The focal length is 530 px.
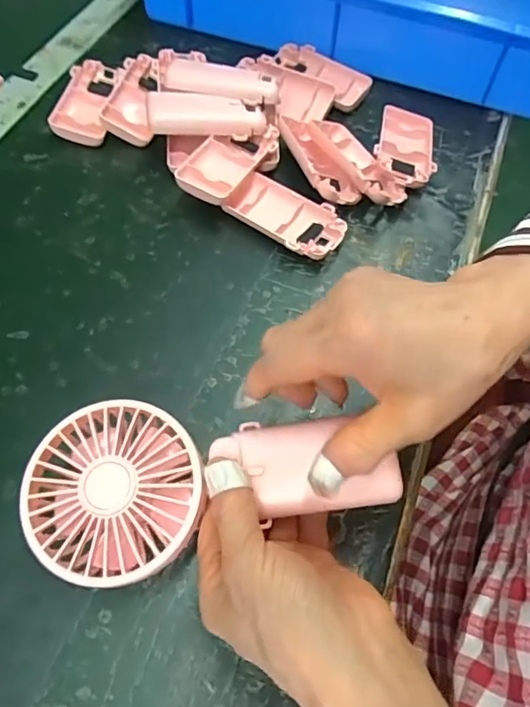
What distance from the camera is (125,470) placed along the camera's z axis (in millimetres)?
262

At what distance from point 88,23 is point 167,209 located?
0.872 feet

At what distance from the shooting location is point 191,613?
11.02 inches

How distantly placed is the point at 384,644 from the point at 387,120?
1.360 ft

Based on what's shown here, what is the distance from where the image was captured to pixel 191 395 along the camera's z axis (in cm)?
34.2

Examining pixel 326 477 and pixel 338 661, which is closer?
pixel 338 661

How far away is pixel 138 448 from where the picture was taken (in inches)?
10.52

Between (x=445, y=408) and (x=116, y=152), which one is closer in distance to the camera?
(x=445, y=408)

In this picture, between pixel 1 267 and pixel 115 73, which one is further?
pixel 115 73

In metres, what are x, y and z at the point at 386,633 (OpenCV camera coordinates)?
(0.051, 0.118, 0.223)

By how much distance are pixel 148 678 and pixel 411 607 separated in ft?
0.602

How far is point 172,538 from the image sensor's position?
9.90 inches

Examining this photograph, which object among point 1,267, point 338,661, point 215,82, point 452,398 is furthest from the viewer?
point 215,82

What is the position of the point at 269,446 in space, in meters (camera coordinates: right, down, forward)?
(0.002, 0.046, 0.266)

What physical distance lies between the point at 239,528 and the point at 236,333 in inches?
6.31

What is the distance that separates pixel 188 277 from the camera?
1.278 ft

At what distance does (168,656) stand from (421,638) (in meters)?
0.177

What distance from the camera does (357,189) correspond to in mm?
411

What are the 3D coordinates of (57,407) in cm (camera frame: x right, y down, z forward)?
(-12.9, 3.3, 33.2)

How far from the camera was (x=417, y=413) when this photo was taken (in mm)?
225

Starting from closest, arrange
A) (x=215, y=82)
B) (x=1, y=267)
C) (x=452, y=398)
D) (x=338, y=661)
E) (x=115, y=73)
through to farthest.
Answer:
1. (x=338, y=661)
2. (x=452, y=398)
3. (x=1, y=267)
4. (x=215, y=82)
5. (x=115, y=73)

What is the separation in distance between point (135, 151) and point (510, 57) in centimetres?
32.9

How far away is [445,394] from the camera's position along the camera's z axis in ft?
0.733
